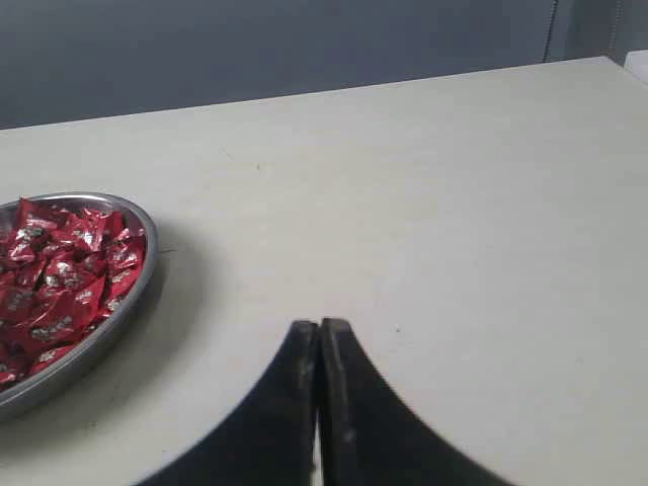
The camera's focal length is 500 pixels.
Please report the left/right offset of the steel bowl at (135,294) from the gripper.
12.2 cm left

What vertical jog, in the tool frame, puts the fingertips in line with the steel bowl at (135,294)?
9.0 cm down

